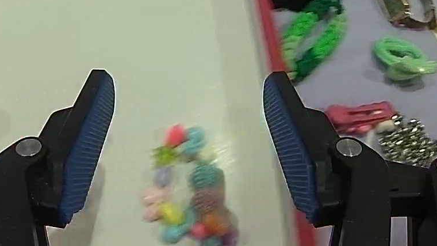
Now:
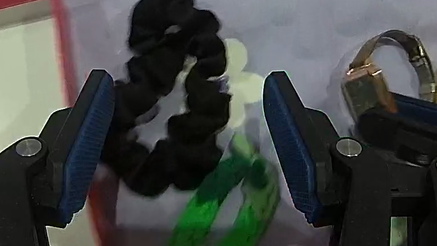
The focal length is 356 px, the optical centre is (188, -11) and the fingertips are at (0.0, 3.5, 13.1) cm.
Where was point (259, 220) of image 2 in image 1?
[338, 32]
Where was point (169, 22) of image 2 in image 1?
out of view
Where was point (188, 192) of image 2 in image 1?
[295, 14]
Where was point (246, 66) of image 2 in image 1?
out of view
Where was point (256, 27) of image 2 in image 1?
out of view
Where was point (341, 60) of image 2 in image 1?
out of view
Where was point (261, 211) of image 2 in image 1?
[339, 28]
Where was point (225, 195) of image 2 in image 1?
[319, 13]
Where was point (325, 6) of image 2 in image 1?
out of view
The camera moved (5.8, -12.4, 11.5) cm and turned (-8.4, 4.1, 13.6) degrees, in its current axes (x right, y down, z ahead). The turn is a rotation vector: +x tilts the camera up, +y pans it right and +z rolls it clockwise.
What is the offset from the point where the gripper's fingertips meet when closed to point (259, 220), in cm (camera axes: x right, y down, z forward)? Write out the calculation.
Same point in image 1: (338, 32)
Lens distortion: too large to triangulate
Depth ≈ 12.5 cm
Right of the camera ≈ 3.0 cm
Down from the camera ≈ 9.8 cm
From the fingertips = (right, down, depth) − fingertips = (3.0, 9.8, 12.5) − (0.0, 3.5, 13.1) = (3.0, 6.3, -0.6) cm
Would closing now pinch that exact spot? no
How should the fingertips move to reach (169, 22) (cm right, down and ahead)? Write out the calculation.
Same point in image 1: out of view, so can't triangulate
Depth ≈ 15.6 cm
Right of the camera = (x − centre x) × depth ÷ focal length = (169 − 188) × 15.6 ÷ 356 = -0.8 cm
Down from the camera = (y − centre y) × depth ÷ focal length = (22 − (-11)) × 15.6 ÷ 356 = 1.4 cm
From the fingertips = (right, down, depth) − fingertips = (-0.8, 1.4, 15.6) − (0.0, 3.5, 13.1) = (-0.8, -2.1, 2.5) cm
Would closing now pinch that exact spot? no
